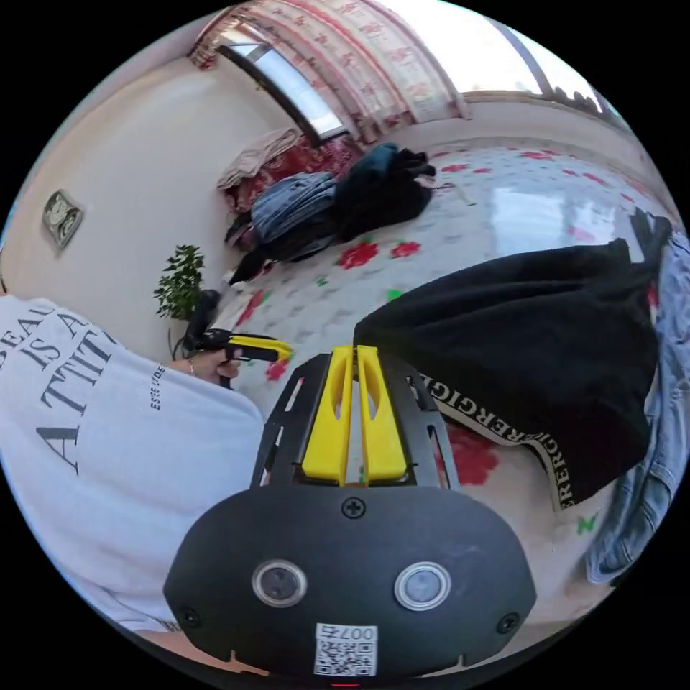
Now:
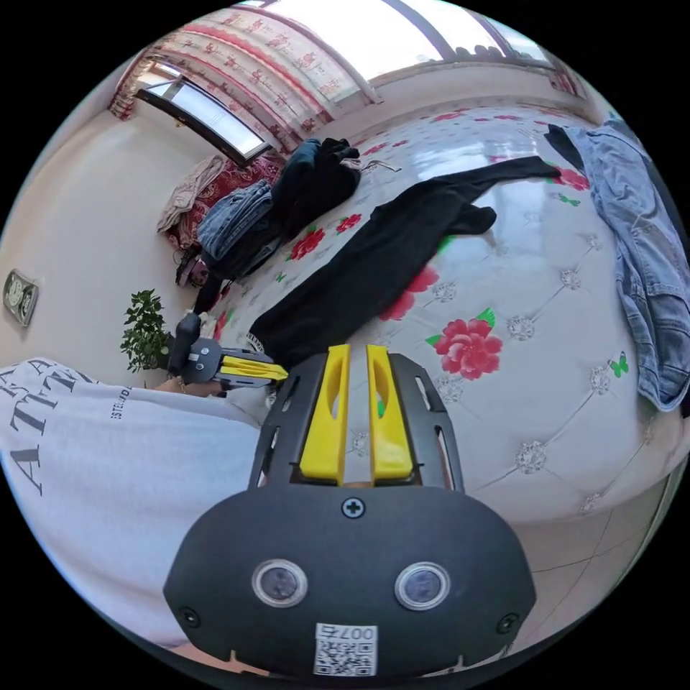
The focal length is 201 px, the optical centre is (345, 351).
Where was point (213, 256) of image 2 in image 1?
[262, 237]
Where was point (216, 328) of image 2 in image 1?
[250, 304]
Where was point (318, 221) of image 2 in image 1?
[375, 234]
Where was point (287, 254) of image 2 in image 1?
[336, 258]
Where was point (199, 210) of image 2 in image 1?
[262, 179]
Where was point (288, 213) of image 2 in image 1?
[348, 215]
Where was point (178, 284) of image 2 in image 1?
[226, 244]
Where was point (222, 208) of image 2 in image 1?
[282, 190]
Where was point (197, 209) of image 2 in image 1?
[260, 178]
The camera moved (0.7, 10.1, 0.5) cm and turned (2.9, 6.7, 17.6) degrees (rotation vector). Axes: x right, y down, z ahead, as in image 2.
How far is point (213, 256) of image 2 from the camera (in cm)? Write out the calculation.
Same point in image 1: (262, 237)
Lens distortion: too large to triangulate
Depth by eye: about 68.1 cm
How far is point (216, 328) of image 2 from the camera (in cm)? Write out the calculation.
Same point in image 1: (250, 304)
Lens distortion: too large to triangulate
Depth by eye: about 88.1 cm
